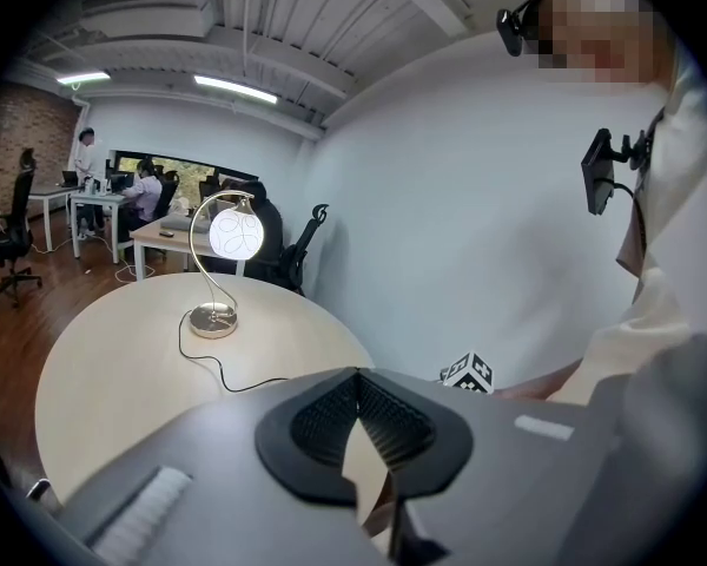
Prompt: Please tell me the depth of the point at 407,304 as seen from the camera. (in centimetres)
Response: The depth is 89.7 centimetres.

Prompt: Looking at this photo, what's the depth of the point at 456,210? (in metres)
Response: I'd estimate 0.725 metres.

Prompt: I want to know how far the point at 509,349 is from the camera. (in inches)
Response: Roughly 19.0 inches from the viewpoint.

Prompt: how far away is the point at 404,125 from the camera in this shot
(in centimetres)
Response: The camera is 104.5 centimetres from the point at 404,125.

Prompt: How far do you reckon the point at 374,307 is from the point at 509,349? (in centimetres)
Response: Close to 74.3 centimetres.

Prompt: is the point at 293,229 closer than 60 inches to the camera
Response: no

